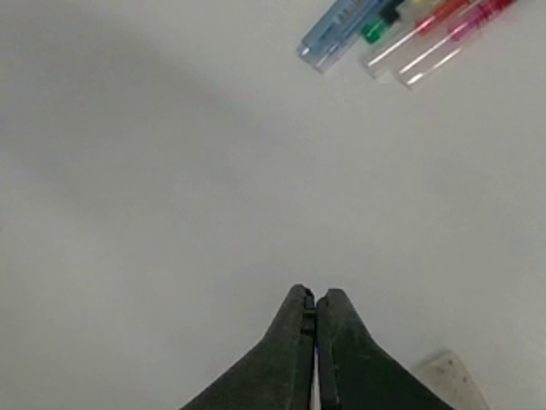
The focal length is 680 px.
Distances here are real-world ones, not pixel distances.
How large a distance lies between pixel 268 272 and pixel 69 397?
0.119m

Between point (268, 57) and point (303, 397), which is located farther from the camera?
point (268, 57)

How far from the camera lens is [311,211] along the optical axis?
1.056 ft

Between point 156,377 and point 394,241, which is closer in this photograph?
point 394,241

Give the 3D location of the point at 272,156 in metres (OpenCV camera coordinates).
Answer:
(0.000, -0.024, 0.337)

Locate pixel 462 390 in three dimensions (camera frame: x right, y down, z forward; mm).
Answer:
(77, 75, 270)

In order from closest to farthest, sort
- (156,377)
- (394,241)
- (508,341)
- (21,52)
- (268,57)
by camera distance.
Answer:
(508,341), (394,241), (156,377), (268,57), (21,52)

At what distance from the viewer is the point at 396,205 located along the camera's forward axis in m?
0.307

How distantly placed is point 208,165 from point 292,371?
0.260 metres

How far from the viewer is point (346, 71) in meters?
0.334

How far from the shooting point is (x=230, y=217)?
0.337 m

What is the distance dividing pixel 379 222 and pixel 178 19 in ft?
0.543

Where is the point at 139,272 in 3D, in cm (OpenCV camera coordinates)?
(-6.7, 3.4, 34.8)

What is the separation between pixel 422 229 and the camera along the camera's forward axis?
30.0 centimetres

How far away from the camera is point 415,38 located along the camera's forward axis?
323mm

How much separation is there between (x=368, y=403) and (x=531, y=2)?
0.910 feet

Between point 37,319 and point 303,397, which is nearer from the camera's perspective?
point 303,397

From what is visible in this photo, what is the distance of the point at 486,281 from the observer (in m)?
0.285

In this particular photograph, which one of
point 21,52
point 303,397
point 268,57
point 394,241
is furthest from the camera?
point 21,52

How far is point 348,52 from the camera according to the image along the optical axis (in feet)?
1.102

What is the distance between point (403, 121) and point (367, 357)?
230mm

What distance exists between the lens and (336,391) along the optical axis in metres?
0.088

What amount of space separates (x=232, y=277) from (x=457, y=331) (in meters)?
0.109
